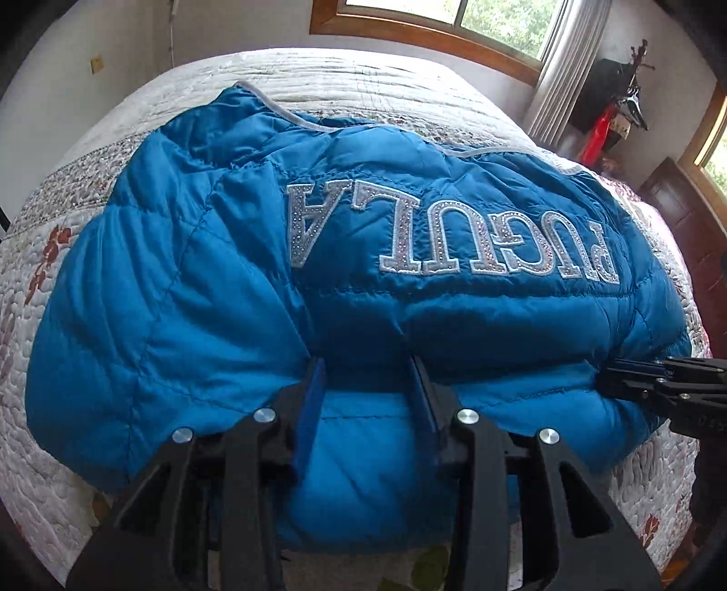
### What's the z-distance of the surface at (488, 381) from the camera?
The surface at (488, 381) sits about 11 centimeters away.

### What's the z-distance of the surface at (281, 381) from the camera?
The surface at (281, 381) sits about 10 centimeters away.

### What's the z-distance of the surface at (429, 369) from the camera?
The surface at (429, 369) sits about 11 centimeters away.

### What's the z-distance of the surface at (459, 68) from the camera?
The surface at (459, 68) sits about 119 centimeters away.

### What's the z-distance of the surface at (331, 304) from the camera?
The surface at (331, 304) sits about 11 centimeters away.

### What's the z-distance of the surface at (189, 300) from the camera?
The surface at (189, 300) sits about 10 centimeters away.

